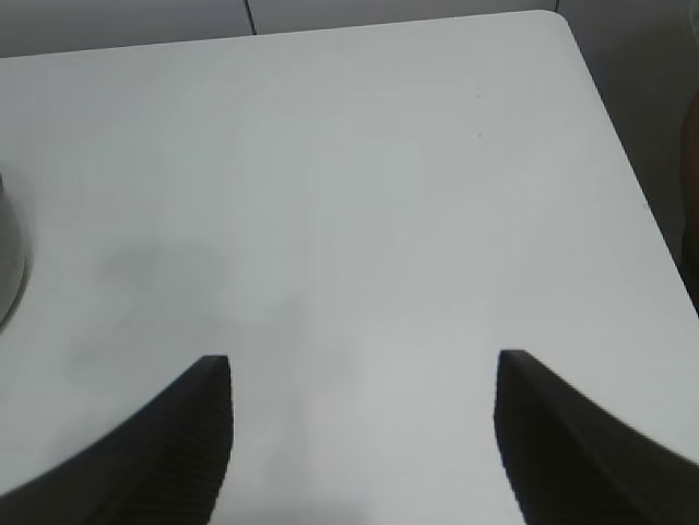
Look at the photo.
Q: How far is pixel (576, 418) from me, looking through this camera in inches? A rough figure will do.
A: 4 inches.
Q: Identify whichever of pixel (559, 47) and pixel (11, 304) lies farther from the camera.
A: Pixel (559, 47).
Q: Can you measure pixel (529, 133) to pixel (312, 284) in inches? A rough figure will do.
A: 9 inches.
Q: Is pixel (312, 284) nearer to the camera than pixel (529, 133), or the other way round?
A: Pixel (312, 284).
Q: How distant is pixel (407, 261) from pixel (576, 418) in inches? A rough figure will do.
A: 13 inches.
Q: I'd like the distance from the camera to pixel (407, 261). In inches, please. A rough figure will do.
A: 16 inches.
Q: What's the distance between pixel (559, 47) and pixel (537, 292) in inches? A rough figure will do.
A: 12 inches.
